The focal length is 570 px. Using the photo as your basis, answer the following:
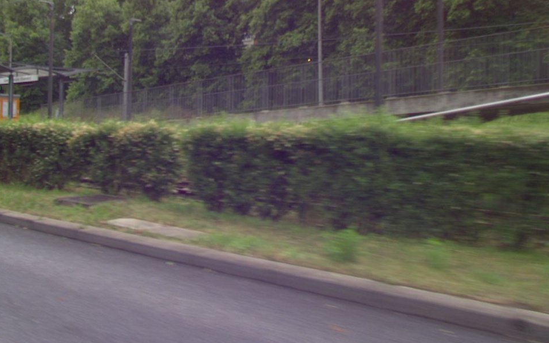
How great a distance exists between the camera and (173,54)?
47.0m

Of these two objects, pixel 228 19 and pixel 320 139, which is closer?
pixel 320 139

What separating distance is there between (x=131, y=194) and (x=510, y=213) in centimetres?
616

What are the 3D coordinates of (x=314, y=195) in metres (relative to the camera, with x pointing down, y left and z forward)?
(0.30, -0.50, 7.61)

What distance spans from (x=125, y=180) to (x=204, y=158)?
86.0 inches

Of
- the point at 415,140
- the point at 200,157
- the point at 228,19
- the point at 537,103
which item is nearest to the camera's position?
the point at 415,140

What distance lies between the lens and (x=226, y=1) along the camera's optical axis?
46.5 m

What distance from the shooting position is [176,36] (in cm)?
4662

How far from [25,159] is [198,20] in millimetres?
35003

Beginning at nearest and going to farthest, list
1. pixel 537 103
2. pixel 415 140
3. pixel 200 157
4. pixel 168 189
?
1. pixel 415 140
2. pixel 200 157
3. pixel 168 189
4. pixel 537 103

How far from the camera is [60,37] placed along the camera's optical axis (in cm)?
6250

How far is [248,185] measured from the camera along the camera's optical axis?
806 centimetres

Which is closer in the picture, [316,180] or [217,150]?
[316,180]

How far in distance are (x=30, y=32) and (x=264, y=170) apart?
197ft

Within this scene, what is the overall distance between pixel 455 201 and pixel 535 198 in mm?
758

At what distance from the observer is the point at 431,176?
655 centimetres

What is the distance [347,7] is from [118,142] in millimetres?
31786

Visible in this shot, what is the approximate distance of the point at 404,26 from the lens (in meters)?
38.0

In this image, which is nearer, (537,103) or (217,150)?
(217,150)

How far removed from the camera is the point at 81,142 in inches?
413

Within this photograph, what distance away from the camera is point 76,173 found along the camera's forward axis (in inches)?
448

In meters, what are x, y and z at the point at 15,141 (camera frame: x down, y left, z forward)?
(-0.60, 5.48, 11.57)

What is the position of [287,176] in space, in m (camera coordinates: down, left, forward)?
(0.06, -0.16, 8.11)
